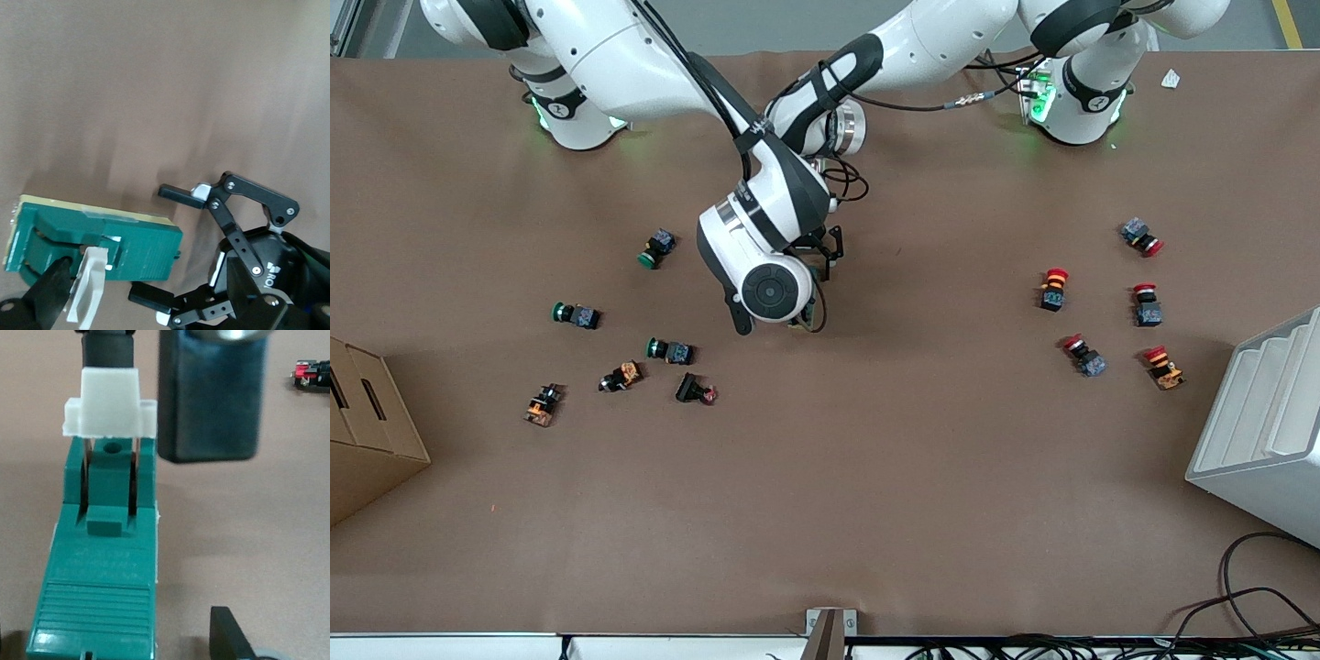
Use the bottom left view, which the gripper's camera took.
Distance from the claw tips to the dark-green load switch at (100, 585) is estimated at 0.039 metres.
